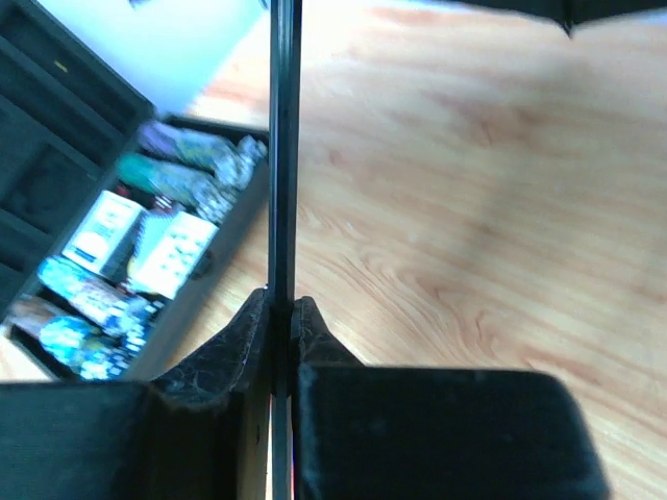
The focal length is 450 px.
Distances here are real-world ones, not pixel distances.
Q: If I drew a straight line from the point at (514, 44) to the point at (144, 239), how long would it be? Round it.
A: 45 centimeters
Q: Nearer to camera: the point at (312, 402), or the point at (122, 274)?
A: the point at (312, 402)
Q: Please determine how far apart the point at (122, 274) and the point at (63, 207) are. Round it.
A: 14 centimeters
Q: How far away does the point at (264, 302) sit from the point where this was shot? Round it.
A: 13 centimeters
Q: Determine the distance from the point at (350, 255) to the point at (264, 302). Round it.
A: 30 centimeters
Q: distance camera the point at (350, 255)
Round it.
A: 43 centimeters
